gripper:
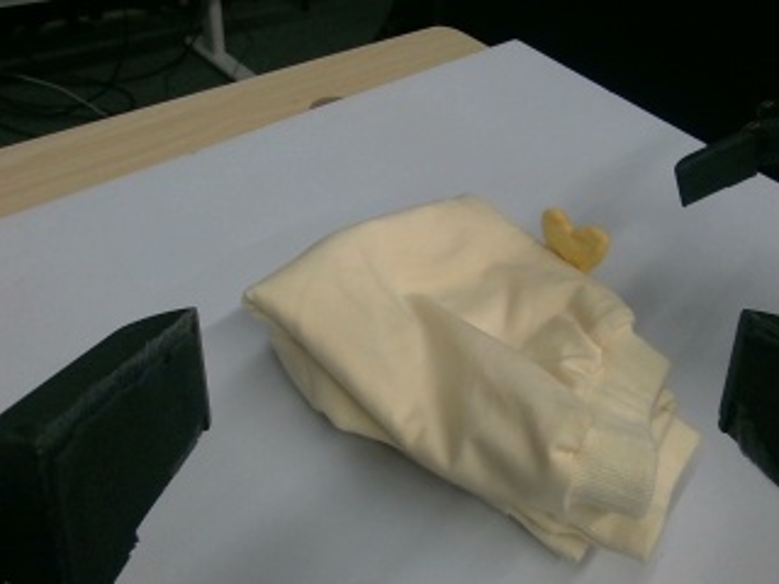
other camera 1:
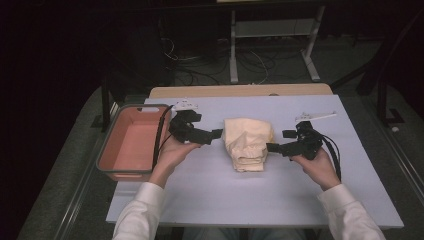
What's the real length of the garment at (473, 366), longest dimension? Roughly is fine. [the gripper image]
About 8in.
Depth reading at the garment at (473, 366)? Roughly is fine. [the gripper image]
About 9in.
